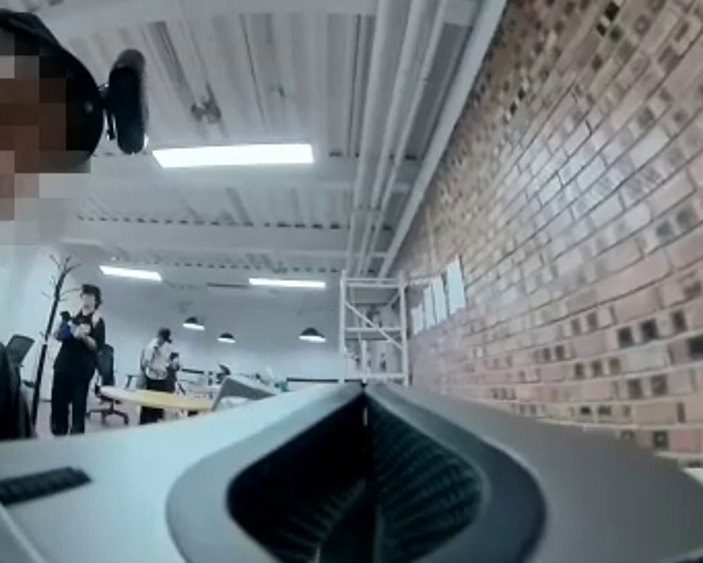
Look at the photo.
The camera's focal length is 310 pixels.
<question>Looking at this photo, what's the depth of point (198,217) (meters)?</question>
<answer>Depth: 3.863 meters.</answer>
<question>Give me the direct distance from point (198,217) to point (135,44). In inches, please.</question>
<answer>Around 98.1 inches.</answer>
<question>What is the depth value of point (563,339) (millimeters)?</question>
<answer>Close to 821 millimeters.</answer>
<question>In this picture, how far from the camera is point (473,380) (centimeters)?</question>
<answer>Close to 147.1 centimeters.</answer>
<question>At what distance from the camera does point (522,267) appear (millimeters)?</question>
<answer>That's 1042 millimeters.</answer>
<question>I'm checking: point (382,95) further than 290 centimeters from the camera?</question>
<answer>No</answer>
